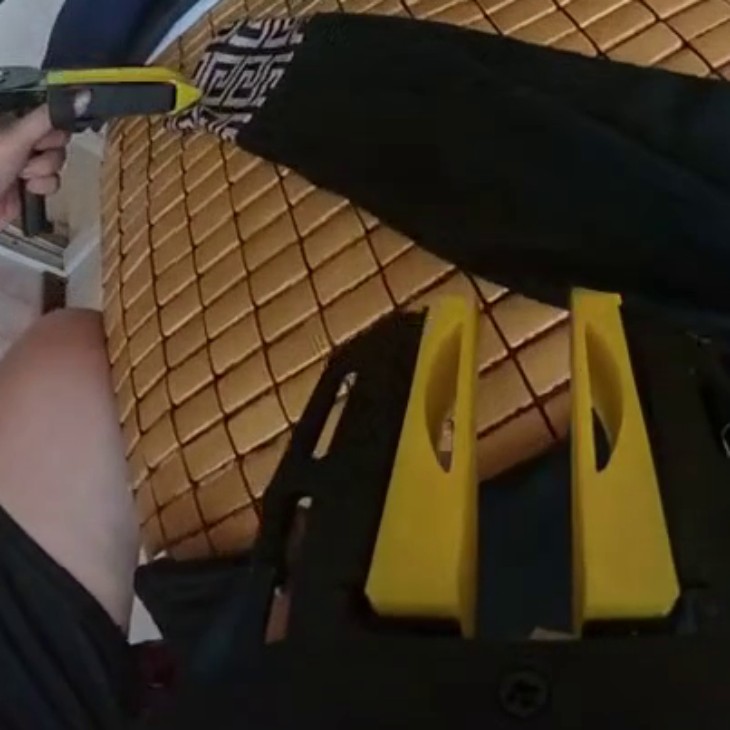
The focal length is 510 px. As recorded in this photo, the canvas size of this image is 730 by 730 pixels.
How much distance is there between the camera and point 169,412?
303 mm

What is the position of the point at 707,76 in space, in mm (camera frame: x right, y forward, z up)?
(151, 171, 133)

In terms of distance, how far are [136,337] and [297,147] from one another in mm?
162

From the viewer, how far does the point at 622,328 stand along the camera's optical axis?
90 millimetres

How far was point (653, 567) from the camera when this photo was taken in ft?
0.188

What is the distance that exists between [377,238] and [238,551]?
0.174m

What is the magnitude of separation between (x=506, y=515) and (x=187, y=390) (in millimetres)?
194

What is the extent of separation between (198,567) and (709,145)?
0.316 m

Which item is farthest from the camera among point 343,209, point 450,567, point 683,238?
point 343,209

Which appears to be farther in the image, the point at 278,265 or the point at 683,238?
the point at 278,265

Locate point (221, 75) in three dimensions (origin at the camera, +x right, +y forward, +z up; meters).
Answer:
(-0.121, 0.350, 0.210)

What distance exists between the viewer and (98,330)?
0.375 metres

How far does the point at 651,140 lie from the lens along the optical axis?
0.592ft

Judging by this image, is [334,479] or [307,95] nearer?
[334,479]

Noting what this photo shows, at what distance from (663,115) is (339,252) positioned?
17.1 cm

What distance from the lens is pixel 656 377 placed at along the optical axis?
79 mm

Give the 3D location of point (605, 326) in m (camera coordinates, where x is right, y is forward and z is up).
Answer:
(0.047, 0.092, 0.007)

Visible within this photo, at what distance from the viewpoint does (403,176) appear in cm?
24.2

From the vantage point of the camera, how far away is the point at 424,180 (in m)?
0.235

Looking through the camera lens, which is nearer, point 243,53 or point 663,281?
point 663,281

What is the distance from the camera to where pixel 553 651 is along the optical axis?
0.162 feet

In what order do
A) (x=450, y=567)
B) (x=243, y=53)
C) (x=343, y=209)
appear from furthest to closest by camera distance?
(x=243, y=53) > (x=343, y=209) > (x=450, y=567)

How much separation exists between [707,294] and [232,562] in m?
0.253
